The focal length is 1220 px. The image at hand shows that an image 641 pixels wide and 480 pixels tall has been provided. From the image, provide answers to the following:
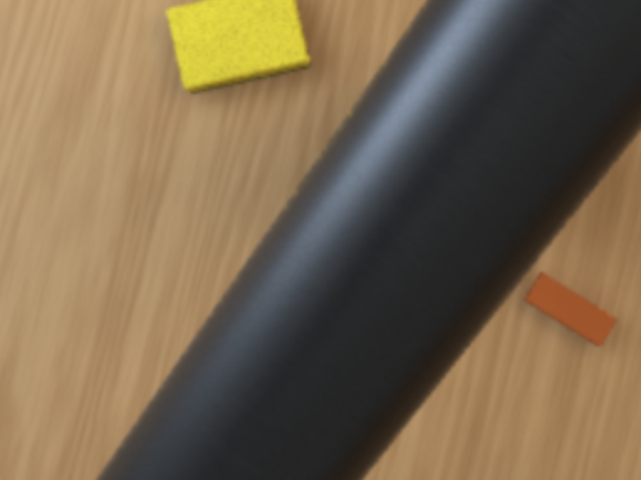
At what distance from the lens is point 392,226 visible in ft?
1.27

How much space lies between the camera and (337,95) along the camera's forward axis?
105.9 centimetres

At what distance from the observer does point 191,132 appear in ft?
3.49

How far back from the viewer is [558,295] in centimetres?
102.2

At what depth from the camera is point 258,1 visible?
3.406 feet

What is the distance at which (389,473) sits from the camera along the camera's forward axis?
1.04m

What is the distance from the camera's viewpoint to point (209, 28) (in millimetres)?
1039

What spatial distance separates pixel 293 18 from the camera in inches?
40.77

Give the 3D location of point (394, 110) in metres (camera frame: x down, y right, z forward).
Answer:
(-0.041, 0.024, 0.386)

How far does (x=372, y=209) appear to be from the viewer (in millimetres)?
389
